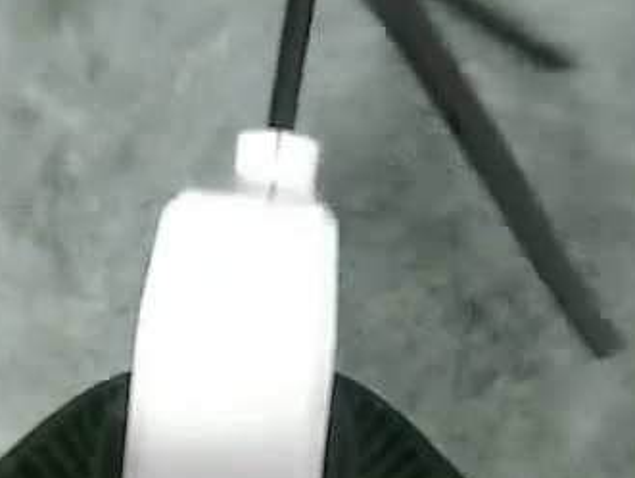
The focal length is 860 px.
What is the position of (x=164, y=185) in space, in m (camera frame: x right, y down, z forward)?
(-0.026, -0.009, 0.145)

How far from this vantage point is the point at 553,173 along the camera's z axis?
0.157m

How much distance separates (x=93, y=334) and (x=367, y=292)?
49 mm

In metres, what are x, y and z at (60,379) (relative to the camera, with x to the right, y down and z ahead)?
(-0.045, 0.025, 0.150)

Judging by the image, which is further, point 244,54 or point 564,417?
point 564,417

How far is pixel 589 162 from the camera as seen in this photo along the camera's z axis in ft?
0.519

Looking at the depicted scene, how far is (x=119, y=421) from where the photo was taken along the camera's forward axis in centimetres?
11.3

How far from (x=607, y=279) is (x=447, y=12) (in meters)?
0.058

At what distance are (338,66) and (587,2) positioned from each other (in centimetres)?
4.4

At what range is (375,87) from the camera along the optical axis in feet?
0.485

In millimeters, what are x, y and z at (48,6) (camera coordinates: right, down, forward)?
(-42, -36, 135)

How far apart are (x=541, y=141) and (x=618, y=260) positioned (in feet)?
0.092

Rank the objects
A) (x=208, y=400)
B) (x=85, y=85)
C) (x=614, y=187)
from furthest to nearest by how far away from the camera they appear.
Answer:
(x=614, y=187)
(x=85, y=85)
(x=208, y=400)

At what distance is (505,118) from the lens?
0.503 feet

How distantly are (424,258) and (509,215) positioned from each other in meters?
0.017

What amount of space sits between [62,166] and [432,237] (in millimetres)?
65

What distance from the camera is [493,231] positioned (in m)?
0.158

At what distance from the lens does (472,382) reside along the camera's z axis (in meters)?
0.164

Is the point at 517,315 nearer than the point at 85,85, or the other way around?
the point at 85,85

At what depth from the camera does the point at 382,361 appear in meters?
0.160

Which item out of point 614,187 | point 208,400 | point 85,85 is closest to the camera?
point 208,400

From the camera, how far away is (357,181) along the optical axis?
151 mm
